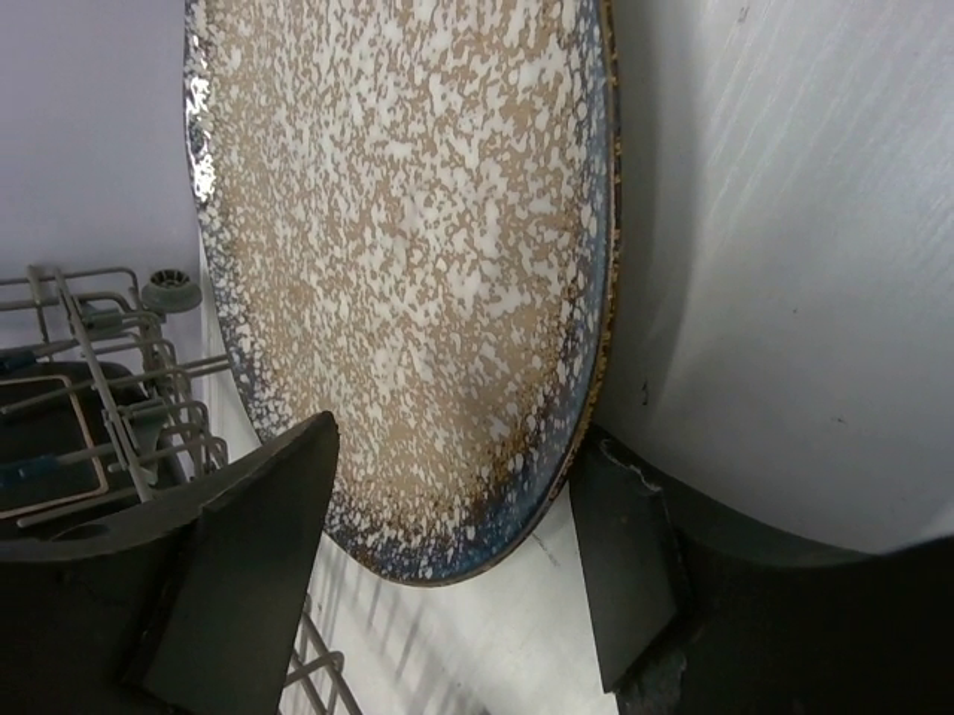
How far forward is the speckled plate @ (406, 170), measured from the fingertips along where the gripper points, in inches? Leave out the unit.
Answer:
3.0
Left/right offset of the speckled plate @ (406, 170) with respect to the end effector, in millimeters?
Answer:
16 left
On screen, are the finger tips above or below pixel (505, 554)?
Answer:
above
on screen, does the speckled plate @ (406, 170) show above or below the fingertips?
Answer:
above
